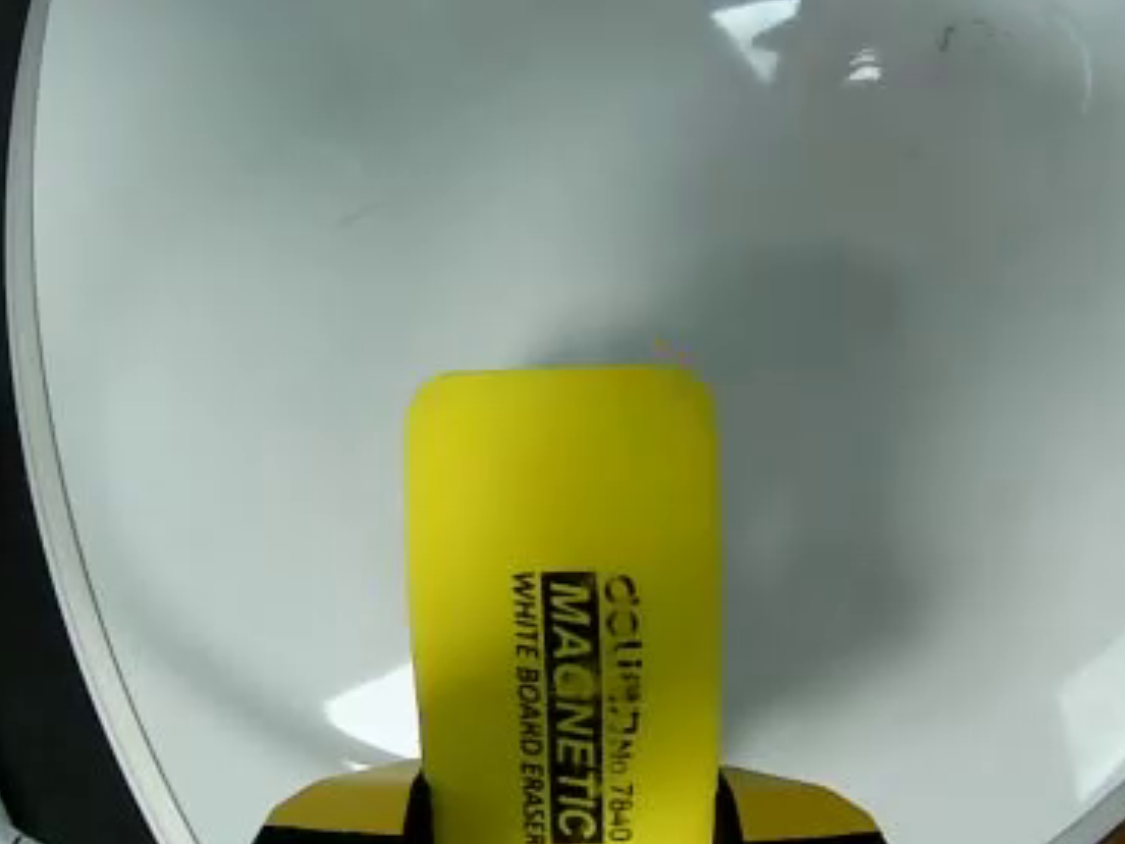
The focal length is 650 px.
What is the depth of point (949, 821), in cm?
14.5
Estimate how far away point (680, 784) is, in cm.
8.7
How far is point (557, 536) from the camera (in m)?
0.089
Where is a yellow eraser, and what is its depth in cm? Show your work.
Location: (560, 481)
Opposite edges: (416, 680), (719, 673)
Span in the image = √((719 − 416)² + (680 − 673)²) = 303 px
Physical span ≈ 4.3 cm
Distance from the camera = focal length × physical span ÷ span in the image = 650 × 4.3 ÷ 303 = 9.2 cm
